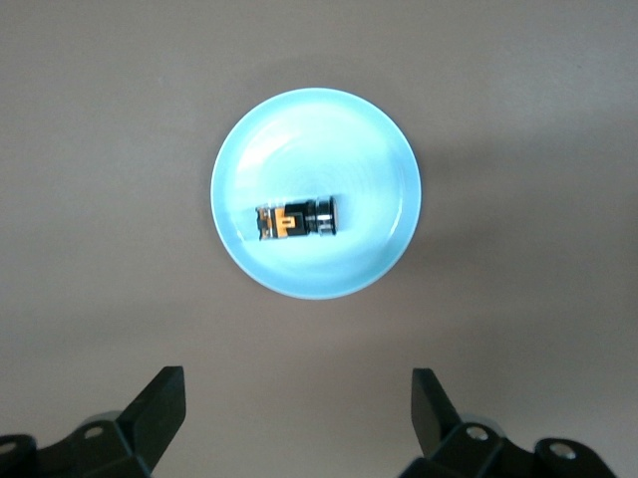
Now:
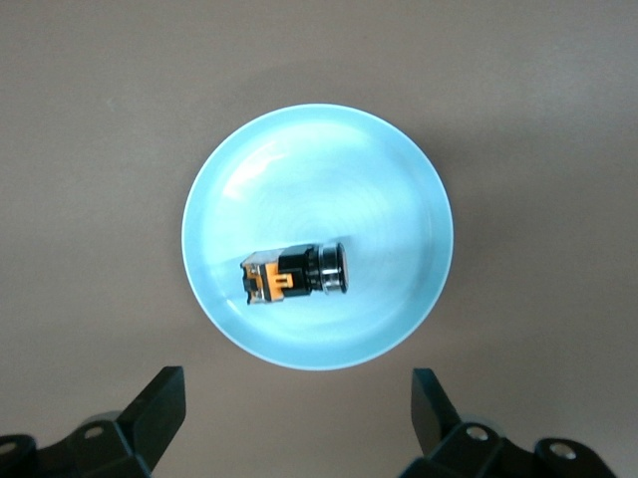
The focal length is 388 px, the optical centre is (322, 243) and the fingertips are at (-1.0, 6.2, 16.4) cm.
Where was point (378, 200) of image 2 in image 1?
[365, 168]
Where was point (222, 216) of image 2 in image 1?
[242, 173]
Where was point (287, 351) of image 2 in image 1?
[288, 281]
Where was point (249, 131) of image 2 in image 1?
[267, 107]
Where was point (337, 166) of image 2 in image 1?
[334, 139]
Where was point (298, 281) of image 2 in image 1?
[299, 223]
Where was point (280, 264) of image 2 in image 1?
[286, 209]
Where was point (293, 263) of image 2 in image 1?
[296, 208]
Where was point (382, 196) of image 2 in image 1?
[368, 165]
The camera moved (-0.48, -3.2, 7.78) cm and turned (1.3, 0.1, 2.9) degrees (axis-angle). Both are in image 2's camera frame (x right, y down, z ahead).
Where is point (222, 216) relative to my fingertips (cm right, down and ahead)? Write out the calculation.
Same point in image 1: (242, 173)
Lens distortion: small
With the camera's turn undone = (242, 173) rotated by (-1.3, -0.1, -2.9) degrees = (238, 186)
Shift in y = 186 - 216 = -30 px
Pixels from centre = 186 - 243 = -57 px
Depth = (focal length × move down - pixels from centre × move ahead) / shift = (388 × (-3.2) - (-57) × 7.78) / (-30) = (-1241.6 - (-443.46)) / (-30) = -798.14 / (-30) = 26.6 cm
Right of the camera = (x - centre x) × depth / focal length = (222 - 322) × 26.6 / 388 = -6.9 cm
Down from the camera = (y - centre y) × depth / focal length = (216 - 243) × 26.6 / 388 = -1.9 cm
Offset = (right, down, depth) - fingertips = (-6.9, -1.9, 26.6) - (-1.0, 6.2, 16.4) = (-5.9, -8.1, 10.2) cm
Would the fingertips close on that exact spot? no
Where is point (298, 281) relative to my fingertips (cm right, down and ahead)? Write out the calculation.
Same point in image 1: (299, 223)
Lens distortion: small
With the camera's turn undone = (299, 223) rotated by (-1.3, -0.1, -2.9) degrees = (298, 233)
Shift in y = 233 - 281 = -48 px
Pixels from centre = 233 - 243 = -10 px
Depth = (focal length × move down - pixels from centre × move ahead) / shift = (388 × (-3.2) - (-10) × 7.78) / (-48) = (-1241.6 - (-77.8)) / (-48) = -1163.8 / (-48) = 24.2 cm
Right of the camera = (x - centre x) × depth / focal length = (298 - 322) × 24.2 / 388 = -1.5 cm
Down from the camera = (y - centre y) × depth / focal length = (281 - 243) × 24.2 / 388 = 2.4 cm
Offset = (right, down, depth) - fingertips = (-1.5, 2.4, 24.2) - (-1.0, 6.2, 16.4) = (-0.5, -3.8, 7.8) cm
Would the fingertips close on that exact spot? no
